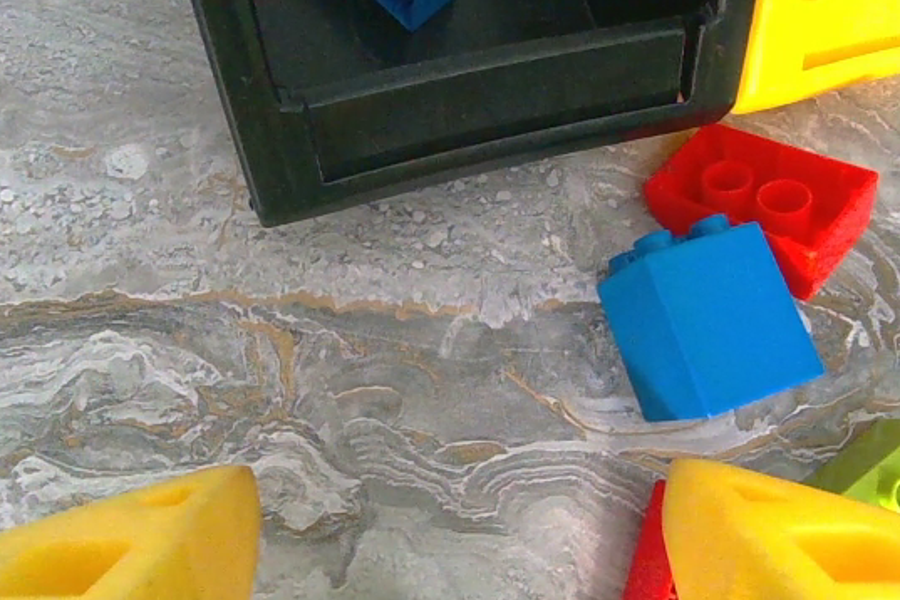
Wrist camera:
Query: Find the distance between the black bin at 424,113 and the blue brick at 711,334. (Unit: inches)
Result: Around 3.2 inches, point to point.
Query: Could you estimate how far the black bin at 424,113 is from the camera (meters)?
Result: I'd estimate 0.142 meters.
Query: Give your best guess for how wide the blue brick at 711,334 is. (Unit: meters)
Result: Something like 0.042 meters.
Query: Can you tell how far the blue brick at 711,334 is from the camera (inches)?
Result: Around 5.8 inches.
